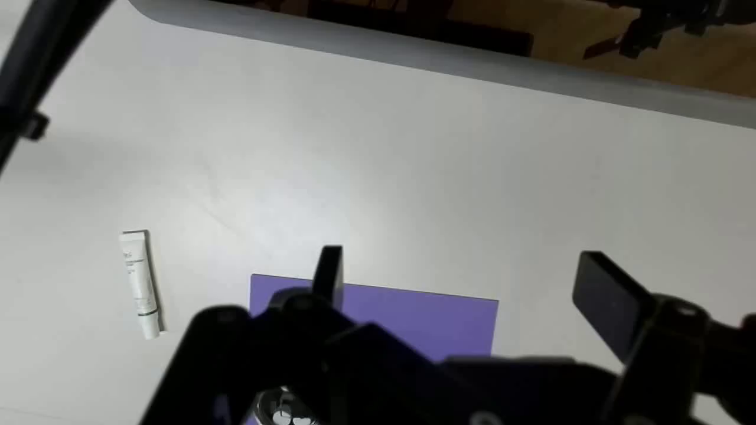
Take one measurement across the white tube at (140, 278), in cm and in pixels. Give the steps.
Real span ≈ 14.3 cm
Edges: (131, 232), (152, 338)
Span in pixels = √((152 - 131)² + (338 - 232)²) = 108 px
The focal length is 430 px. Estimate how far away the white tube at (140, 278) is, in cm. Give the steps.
Distance from the camera = focal length × real span / span in pixels = 430 × 14.3 / 108 = 56.9 cm
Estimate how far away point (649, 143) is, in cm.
51.6
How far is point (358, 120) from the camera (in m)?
0.52
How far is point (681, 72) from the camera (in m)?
1.47
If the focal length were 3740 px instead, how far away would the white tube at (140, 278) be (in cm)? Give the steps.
Distance from the camera = focal length × real span / span in pixels = 3740 × 14.3 / 108 = 495.2 cm
